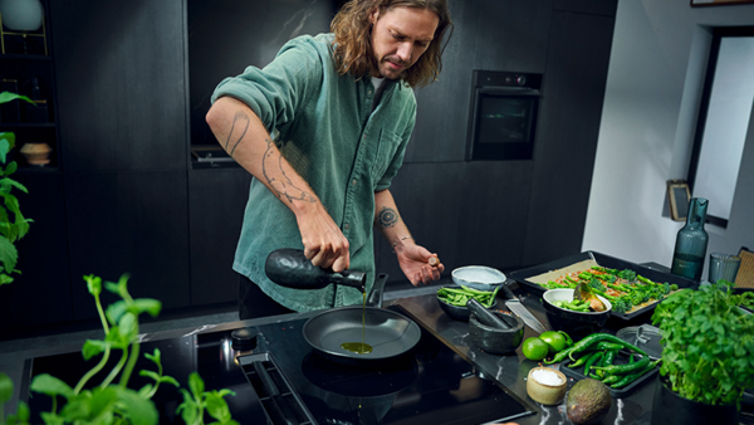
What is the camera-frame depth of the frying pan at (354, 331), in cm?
131.2
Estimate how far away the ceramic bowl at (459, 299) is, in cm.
143.8
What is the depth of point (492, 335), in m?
1.269
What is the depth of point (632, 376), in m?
1.151
